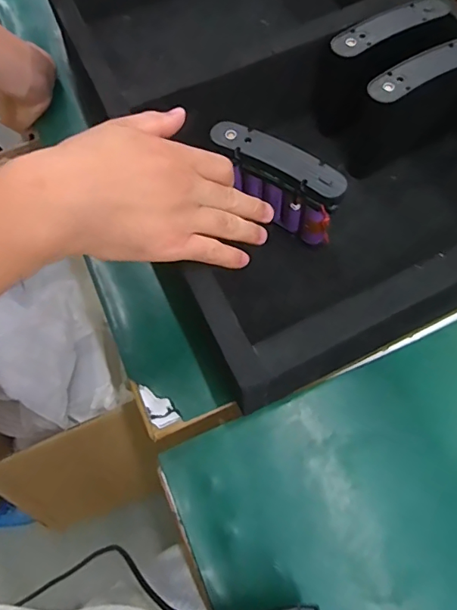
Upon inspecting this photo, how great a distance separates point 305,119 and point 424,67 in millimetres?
140

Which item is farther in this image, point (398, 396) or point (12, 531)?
point (12, 531)

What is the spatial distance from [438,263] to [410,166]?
0.661 ft

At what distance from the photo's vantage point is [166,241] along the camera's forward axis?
0.304m

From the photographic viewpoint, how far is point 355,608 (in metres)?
0.365

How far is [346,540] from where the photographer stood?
1.253 ft

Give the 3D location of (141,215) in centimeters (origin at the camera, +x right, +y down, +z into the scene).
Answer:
(-5.4, -5.6, 28.9)

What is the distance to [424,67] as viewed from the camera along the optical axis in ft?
1.310

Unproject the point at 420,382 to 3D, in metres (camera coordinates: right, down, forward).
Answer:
(0.167, 0.067, 0.416)

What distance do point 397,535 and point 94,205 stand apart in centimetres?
33.7

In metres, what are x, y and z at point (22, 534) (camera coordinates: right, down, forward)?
(-0.445, 0.492, 1.049)

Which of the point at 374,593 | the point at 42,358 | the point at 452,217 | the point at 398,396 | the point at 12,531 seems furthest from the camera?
the point at 12,531

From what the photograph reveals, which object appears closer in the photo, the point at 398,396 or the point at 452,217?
the point at 398,396

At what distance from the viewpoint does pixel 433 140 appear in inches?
19.67

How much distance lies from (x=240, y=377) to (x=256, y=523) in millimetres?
154

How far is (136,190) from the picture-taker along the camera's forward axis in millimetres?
287

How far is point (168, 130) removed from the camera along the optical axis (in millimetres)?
340

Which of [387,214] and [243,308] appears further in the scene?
[387,214]

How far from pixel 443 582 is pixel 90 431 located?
56.5cm

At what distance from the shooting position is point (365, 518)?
0.386 metres

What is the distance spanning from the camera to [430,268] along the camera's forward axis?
33.2cm

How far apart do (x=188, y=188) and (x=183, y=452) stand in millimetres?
229

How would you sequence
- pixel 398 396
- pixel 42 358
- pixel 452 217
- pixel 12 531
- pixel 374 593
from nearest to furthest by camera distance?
pixel 374 593
pixel 398 396
pixel 452 217
pixel 42 358
pixel 12 531
